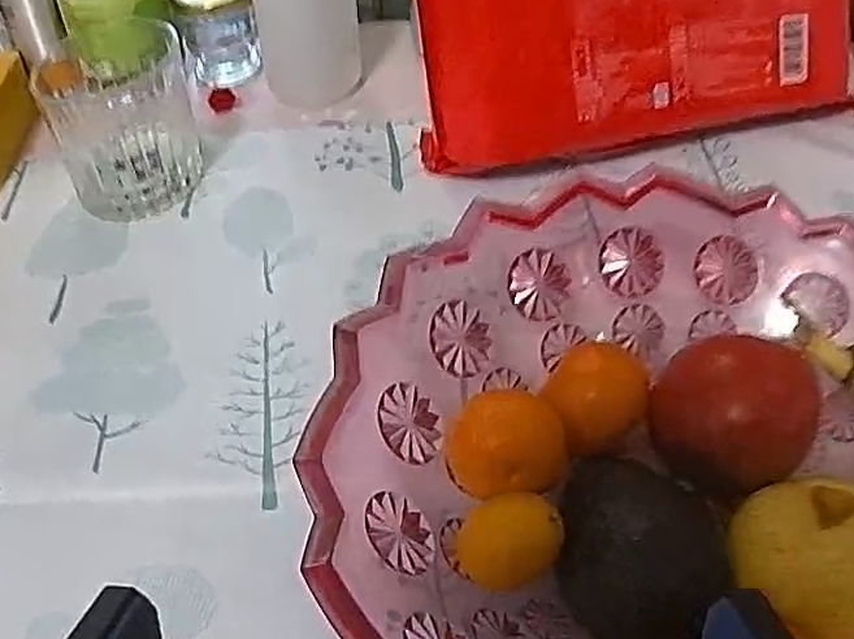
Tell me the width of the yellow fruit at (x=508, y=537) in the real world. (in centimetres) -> Around 3.6cm
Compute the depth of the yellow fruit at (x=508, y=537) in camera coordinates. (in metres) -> Around 0.251m
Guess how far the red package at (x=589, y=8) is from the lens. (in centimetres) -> Around 36.2cm
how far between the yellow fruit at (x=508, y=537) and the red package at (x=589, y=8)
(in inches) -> Around 10.6in
